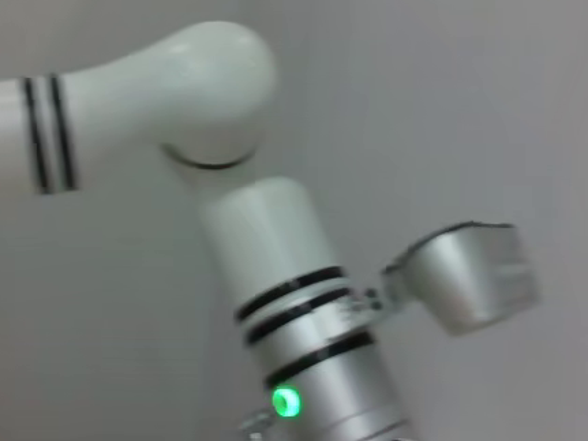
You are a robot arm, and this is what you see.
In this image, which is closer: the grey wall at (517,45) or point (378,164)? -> grey wall at (517,45)
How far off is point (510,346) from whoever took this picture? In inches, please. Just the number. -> 29.2
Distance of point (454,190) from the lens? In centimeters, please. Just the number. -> 81.0
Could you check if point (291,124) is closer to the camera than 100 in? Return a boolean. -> true
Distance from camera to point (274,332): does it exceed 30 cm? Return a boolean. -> true
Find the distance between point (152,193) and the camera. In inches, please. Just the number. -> 56.2
